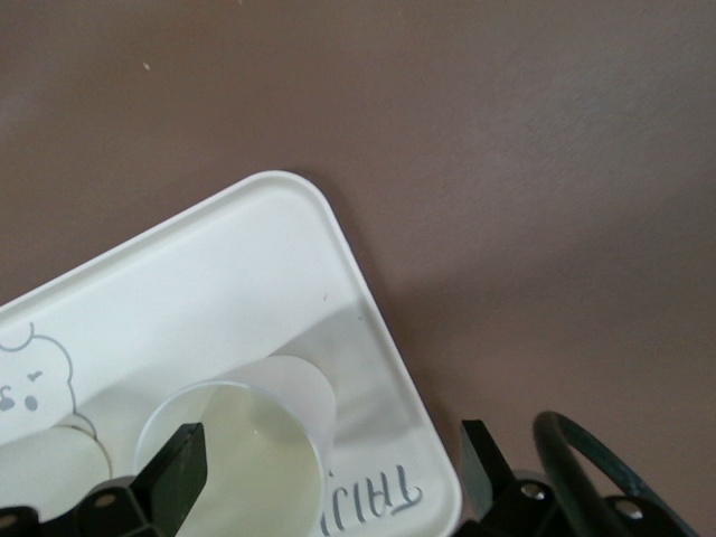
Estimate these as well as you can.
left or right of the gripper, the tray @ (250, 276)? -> Left.
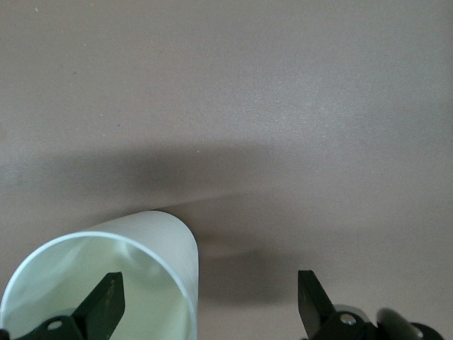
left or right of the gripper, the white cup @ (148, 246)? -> Left.
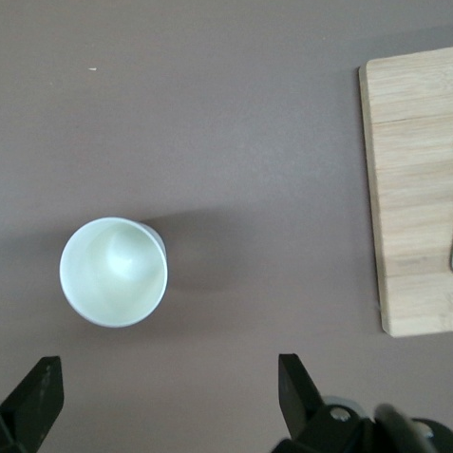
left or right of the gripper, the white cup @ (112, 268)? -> Left.
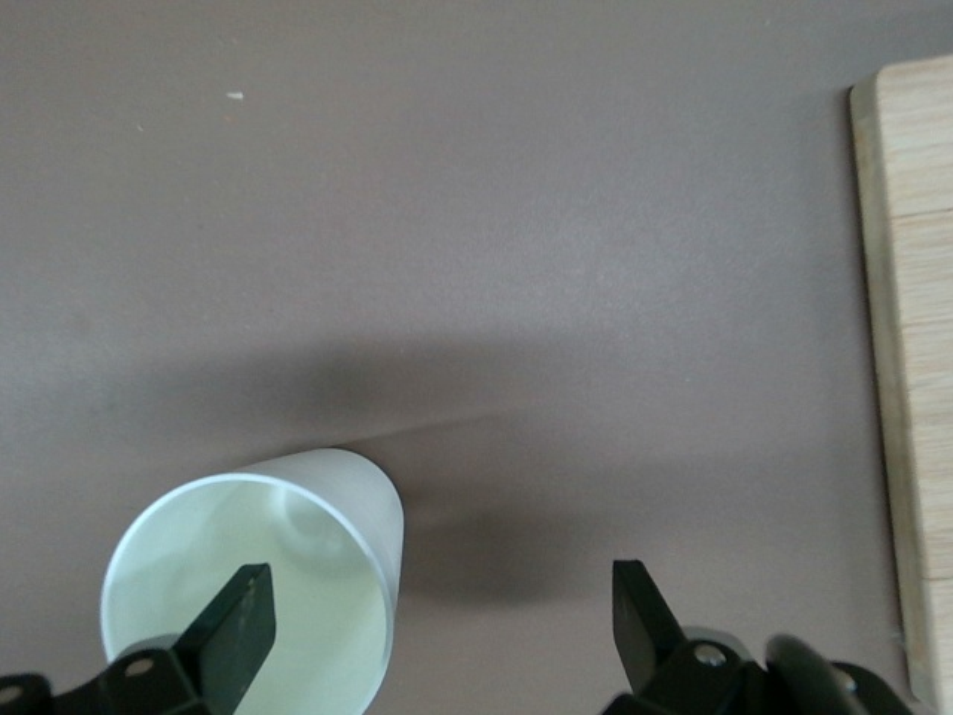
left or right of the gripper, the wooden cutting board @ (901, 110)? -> Right.
